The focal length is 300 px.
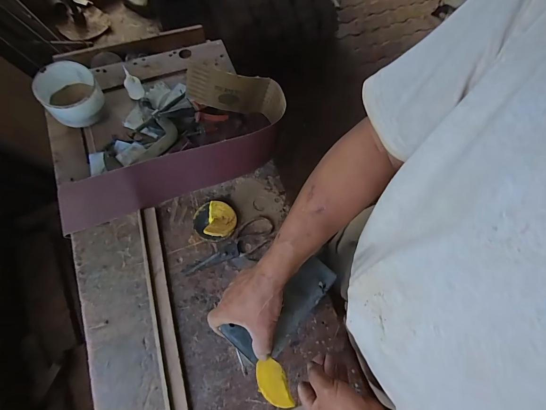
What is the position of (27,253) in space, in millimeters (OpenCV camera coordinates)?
(-967, 192, 1191)

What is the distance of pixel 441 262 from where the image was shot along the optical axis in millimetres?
243

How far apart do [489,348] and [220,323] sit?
1.081ft

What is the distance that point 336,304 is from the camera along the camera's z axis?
0.62m

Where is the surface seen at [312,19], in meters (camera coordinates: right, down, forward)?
(0.210, -0.986, 1.609)

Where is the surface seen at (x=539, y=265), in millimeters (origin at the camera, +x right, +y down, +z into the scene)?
(152, 34, 172)

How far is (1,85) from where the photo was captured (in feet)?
3.73

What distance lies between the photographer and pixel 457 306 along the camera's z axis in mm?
233

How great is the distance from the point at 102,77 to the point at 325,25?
51.95 inches

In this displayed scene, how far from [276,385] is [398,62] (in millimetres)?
426

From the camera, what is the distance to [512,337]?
0.19 meters

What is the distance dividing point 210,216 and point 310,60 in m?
1.45

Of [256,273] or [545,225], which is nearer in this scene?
[545,225]

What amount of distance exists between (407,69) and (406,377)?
1.011ft

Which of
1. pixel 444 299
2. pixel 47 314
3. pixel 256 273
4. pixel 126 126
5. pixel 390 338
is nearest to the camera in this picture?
pixel 444 299

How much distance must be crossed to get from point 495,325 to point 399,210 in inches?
4.98

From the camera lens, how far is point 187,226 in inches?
26.06

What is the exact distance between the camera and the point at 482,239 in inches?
8.10

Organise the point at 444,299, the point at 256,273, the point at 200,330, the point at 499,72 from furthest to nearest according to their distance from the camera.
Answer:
the point at 200,330 > the point at 256,273 > the point at 444,299 > the point at 499,72

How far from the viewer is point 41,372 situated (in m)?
1.10

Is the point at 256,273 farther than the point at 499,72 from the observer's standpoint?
Yes

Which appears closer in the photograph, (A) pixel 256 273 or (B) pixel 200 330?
(A) pixel 256 273

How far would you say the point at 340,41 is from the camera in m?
1.76
